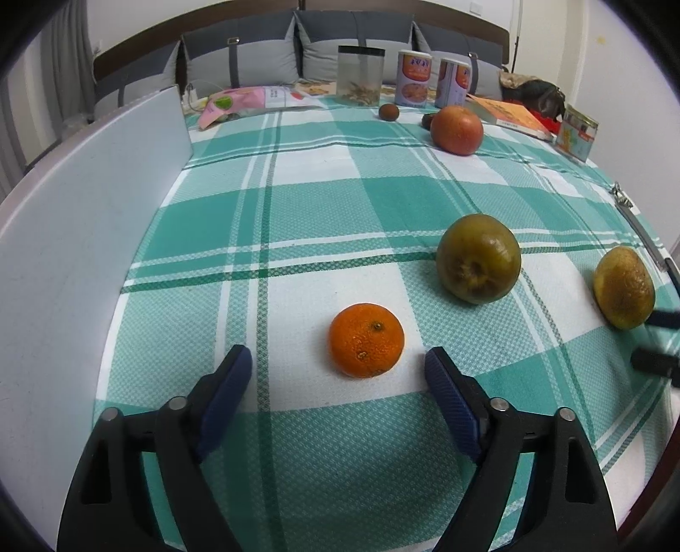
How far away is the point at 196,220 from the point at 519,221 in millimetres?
275

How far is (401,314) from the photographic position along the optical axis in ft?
0.436

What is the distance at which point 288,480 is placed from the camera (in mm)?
83

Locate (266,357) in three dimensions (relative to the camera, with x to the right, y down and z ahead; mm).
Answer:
(-33, 36, 118)

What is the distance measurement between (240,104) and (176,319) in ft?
1.253

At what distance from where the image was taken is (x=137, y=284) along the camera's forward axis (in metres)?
0.144

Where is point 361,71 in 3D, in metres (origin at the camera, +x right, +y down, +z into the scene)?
(0.043, -0.364, 0.347)

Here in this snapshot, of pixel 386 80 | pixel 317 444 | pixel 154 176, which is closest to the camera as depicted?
pixel 317 444

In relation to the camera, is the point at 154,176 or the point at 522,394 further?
the point at 154,176

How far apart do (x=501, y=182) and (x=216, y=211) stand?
28.4 centimetres

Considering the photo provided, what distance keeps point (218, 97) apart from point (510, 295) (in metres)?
0.480

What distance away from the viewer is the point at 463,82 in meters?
0.367

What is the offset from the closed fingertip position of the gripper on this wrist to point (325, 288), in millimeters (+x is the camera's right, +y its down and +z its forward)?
(-6, -31, 13)

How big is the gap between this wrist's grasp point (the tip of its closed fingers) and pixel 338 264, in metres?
0.051

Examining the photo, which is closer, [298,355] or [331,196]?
[298,355]

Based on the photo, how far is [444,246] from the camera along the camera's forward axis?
129 mm

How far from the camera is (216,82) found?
84.4 centimetres

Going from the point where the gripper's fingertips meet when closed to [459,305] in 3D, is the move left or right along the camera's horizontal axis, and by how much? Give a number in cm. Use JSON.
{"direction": "right", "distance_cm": 6.9}

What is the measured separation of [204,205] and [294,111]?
28.0 centimetres

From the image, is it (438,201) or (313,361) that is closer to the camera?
(313,361)

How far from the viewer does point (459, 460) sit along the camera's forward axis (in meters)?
0.085

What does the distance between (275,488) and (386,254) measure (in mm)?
139

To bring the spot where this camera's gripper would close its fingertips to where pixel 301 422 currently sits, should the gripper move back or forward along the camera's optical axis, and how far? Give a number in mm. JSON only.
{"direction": "back", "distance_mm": 31}

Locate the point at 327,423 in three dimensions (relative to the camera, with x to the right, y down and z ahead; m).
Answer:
(-0.004, 0.060, 0.099)

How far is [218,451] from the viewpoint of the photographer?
3.47 inches

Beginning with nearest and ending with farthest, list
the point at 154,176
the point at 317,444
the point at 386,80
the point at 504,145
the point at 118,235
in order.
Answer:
the point at 317,444 < the point at 118,235 < the point at 154,176 < the point at 504,145 < the point at 386,80

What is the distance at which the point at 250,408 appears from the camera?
0.102 metres
